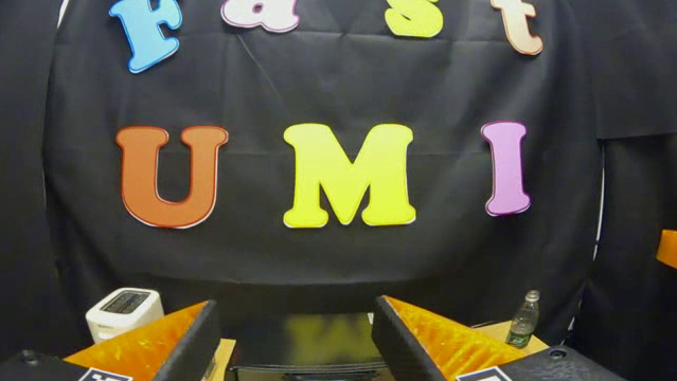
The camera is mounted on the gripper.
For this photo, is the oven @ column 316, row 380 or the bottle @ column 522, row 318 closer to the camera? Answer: The oven.
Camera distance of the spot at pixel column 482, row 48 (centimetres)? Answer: 84.8 centimetres.
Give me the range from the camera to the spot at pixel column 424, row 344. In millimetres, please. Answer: 110 millimetres.
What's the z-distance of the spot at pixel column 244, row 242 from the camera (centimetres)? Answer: 77.7 centimetres.
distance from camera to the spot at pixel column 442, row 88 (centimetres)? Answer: 84.7 centimetres.
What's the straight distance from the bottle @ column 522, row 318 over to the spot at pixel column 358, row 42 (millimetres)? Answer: 837 millimetres.
